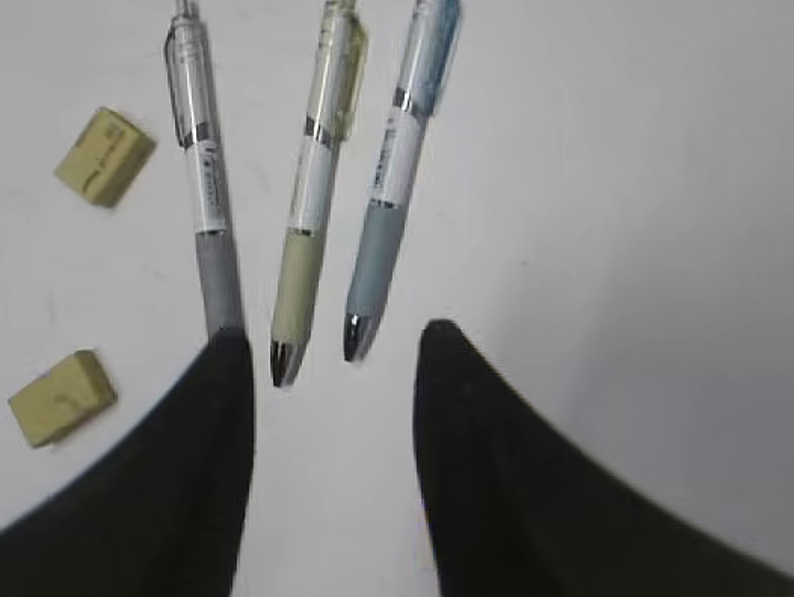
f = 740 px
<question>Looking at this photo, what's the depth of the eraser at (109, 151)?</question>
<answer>28.4 cm</answer>
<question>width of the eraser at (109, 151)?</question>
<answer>2.7 cm</answer>
